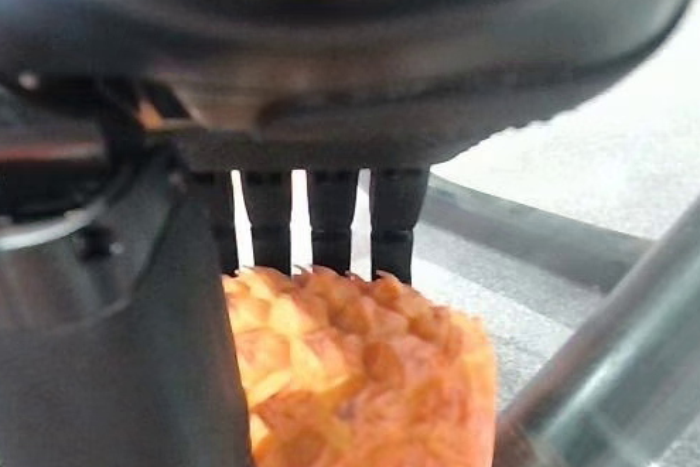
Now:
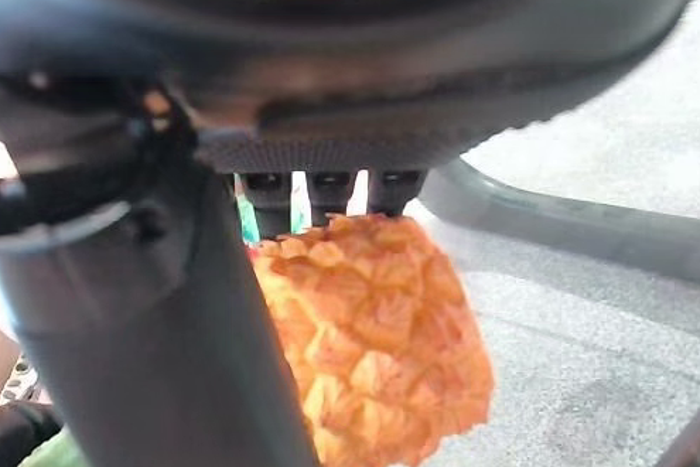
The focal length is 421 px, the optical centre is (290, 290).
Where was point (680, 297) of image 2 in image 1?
[566, 294]
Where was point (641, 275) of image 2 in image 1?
[536, 271]
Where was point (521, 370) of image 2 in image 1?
hidden
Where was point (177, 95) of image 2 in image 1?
on the gripper
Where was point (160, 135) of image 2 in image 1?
on the gripper
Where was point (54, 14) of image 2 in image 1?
on the gripper
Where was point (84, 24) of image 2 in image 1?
on the gripper
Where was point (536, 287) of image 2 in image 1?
[447, 275]
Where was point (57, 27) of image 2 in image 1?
on the gripper
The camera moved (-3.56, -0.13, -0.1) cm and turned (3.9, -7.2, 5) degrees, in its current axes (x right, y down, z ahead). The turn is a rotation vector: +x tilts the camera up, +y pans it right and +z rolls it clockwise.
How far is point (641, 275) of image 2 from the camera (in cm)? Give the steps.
In image 1: (536, 271)
Lens distortion: small
Without the rotation = (536, 271) rotated by (-3.9, 7.2, -5) degrees = (611, 274)
Shift in x = 611 − 641 = -30 px
Pixels from centre = 611 − 290 = 321 px
Depth = (focal length × move right − pixels from centre × move ahead) / shift = (421 × (-3.56) − 321 × (-0.1)) / (-30) = (-1498.76 − (-32.1)) / (-30) = -1466.66 / (-30) = 48.9 cm
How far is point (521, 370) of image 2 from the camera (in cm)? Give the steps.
In image 1: hidden, so can't triangulate
Depth ≈ 51.6 cm
